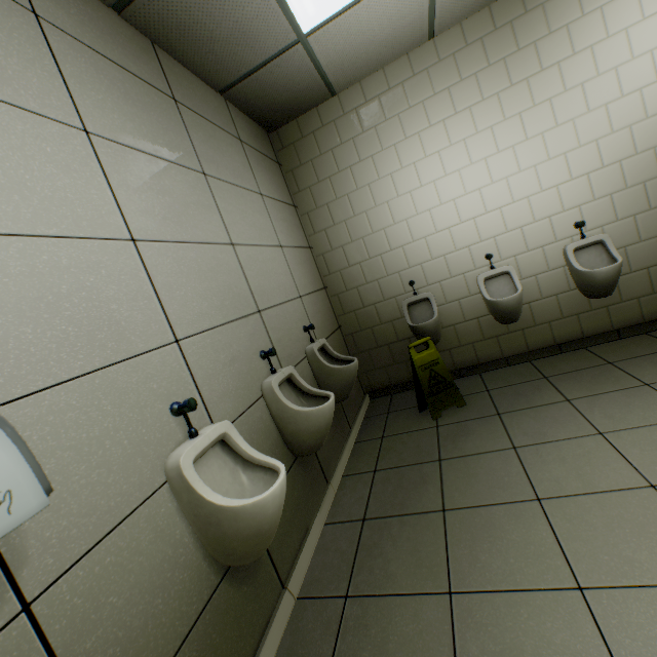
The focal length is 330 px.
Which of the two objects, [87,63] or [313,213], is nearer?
[87,63]

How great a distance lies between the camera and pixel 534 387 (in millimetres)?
2900

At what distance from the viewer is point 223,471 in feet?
4.87

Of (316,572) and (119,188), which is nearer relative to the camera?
(119,188)

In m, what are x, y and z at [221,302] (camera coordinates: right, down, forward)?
(-0.63, -0.15, 1.92)

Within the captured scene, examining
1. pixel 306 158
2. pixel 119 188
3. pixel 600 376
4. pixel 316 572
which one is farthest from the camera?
pixel 306 158

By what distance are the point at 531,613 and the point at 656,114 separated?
386cm

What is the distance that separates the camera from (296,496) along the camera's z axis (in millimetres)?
2018

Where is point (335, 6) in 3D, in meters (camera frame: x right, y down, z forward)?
(0.05, -2.28, 2.33)

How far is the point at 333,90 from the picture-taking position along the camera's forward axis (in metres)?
3.34

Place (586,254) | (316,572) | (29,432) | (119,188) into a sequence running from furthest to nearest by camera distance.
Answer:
(586,254) → (316,572) → (119,188) → (29,432)

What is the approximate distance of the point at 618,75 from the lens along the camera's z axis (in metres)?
2.81

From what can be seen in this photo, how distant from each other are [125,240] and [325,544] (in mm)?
1986

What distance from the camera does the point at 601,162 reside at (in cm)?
296

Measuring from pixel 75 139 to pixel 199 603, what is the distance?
1.90m

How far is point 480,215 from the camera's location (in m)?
3.31

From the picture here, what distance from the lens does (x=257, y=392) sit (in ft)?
6.48

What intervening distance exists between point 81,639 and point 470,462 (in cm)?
213

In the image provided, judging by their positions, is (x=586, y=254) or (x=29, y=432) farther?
(x=586, y=254)

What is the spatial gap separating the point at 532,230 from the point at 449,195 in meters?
0.87

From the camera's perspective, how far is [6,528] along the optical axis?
66 centimetres

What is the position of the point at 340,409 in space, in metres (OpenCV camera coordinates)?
(0.11, 0.76, 3.11)

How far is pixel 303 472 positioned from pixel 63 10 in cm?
271
